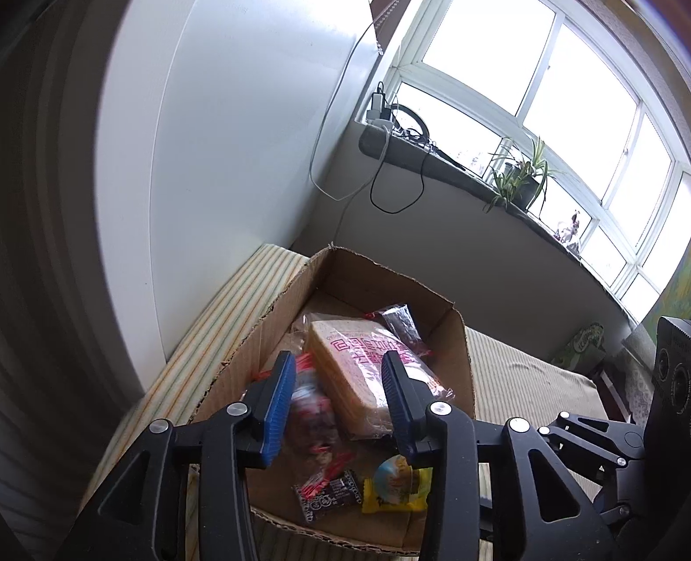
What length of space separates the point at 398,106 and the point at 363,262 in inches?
43.98

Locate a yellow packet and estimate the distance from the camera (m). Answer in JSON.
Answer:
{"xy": [397, 490], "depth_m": 0.131}

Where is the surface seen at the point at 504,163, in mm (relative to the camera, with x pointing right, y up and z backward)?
(496, 367, -676)

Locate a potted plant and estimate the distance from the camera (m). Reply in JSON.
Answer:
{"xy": [524, 181], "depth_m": 0.603}

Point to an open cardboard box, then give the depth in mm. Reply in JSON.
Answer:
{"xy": [457, 347], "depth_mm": 253}

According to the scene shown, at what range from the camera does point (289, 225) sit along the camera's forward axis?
519 mm

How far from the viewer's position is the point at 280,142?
0.866ft

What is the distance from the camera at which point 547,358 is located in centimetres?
88.0

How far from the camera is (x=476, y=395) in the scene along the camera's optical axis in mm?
281

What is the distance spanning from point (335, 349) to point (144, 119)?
0.181 meters

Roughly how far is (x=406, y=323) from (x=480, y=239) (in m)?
0.561

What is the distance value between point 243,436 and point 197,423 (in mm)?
18

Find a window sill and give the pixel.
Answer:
(472, 180)

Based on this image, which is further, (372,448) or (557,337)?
(557,337)

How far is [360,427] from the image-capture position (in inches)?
6.06

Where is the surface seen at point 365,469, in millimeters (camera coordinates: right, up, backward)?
(15, -139, -163)

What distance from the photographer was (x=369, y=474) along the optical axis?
0.527ft

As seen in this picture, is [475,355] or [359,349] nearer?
[359,349]

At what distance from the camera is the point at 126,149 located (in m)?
0.071

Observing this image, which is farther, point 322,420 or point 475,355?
point 475,355

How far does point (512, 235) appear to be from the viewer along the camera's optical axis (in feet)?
2.208
